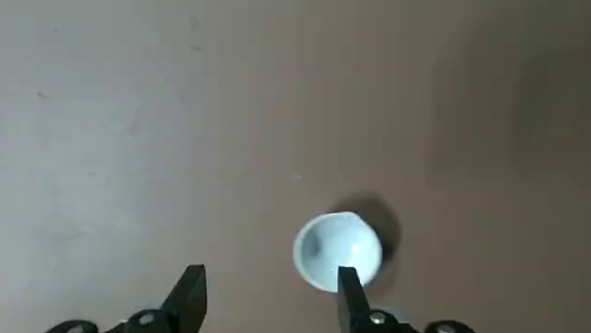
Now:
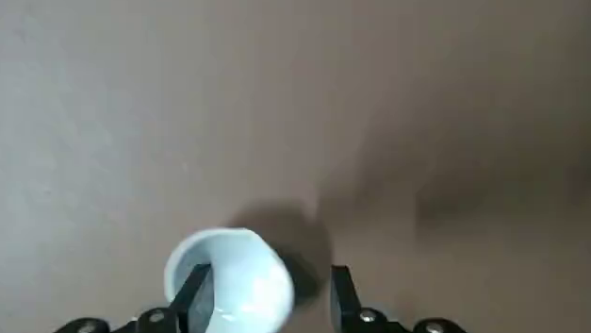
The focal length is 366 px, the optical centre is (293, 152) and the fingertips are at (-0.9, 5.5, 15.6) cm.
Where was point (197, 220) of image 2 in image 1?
[307, 212]
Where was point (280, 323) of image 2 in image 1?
[374, 273]
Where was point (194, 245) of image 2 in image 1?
[310, 229]
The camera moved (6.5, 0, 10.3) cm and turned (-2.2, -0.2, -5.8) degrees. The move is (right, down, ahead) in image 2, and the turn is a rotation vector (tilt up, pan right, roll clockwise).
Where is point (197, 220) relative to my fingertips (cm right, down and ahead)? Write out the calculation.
In image 1: (307, 212)
Lens distortion: small
Corrected for the turn = (307, 212) rotated by (2.2, 0.2, 5.8) degrees = (303, 199)
Disparity in x = 303 - 197 = 106 px
Pixels from centre = 303 - 293 = 10 px
Depth = (focal length × move right - pixels from centre × move ahead) / disparity = (366 × 6.5 - 10 × 10.3) / 106 = (2379 - 103) / 106 = 2276 / 106 = 21.5 cm
Right of the camera = (x - centre x) × depth / focal length = (197 - 293) × 21.5 / 366 = -5.6 cm
Down from the camera = (y - centre y) × depth / focal length = (220 - 152) × 21.5 / 366 = 4.0 cm
Offset = (right, down, depth) - fingertips = (-5.6, 4.0, 21.5) - (-0.9, 5.5, 15.6) = (-4.7, -1.5, 5.9) cm
Is that point where the fingertips would close? no
